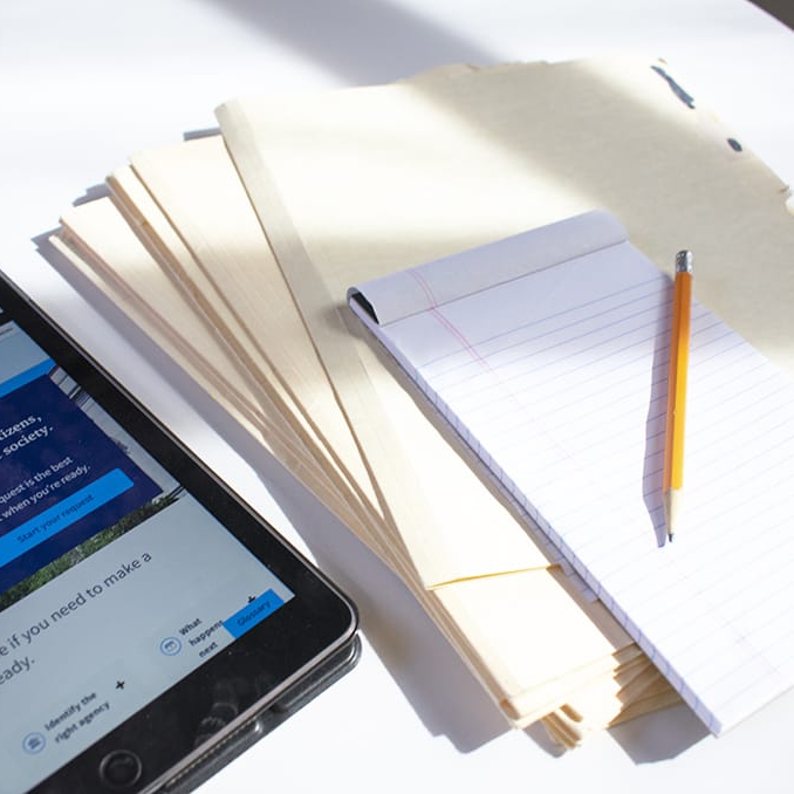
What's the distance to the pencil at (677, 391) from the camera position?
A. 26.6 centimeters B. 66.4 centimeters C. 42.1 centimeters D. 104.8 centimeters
B
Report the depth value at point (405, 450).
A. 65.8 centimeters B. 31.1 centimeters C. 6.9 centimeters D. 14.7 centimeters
A
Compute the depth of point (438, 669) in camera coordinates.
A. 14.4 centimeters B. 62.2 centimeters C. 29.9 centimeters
B
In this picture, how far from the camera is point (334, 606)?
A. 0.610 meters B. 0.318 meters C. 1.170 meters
A
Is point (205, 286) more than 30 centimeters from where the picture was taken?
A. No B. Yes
B
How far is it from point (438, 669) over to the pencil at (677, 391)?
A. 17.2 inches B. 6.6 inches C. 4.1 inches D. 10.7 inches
B
